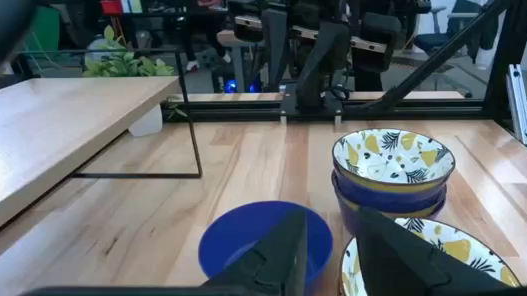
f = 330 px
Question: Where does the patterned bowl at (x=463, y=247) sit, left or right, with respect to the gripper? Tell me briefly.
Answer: The patterned bowl at (x=463, y=247) lies to the gripper's right.

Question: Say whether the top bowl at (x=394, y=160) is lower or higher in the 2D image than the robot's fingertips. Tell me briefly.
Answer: The top bowl at (x=394, y=160) is higher in the 2D image.

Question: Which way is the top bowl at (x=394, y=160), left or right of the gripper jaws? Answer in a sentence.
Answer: Measured against the claw, the top bowl at (x=394, y=160) lies right.

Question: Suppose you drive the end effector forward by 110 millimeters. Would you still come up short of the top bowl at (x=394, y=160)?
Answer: Yes.

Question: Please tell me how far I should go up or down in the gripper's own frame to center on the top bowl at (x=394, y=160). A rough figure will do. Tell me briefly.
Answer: Move the gripper 7 centimeters down.

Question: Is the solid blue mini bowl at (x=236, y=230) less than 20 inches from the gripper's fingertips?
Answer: Yes.

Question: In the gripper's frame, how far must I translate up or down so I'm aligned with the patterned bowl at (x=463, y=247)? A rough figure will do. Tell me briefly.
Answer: Shift 9 centimeters down.

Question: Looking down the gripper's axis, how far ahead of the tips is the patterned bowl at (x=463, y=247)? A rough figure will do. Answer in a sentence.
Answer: The approach depth from the fingertips to the patterned bowl at (x=463, y=247) is about 11 centimeters.

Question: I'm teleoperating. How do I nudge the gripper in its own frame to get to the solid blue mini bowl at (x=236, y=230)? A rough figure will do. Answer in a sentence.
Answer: Shift 8 centimeters to the left, 11 centimeters down and 18 centimeters forward.

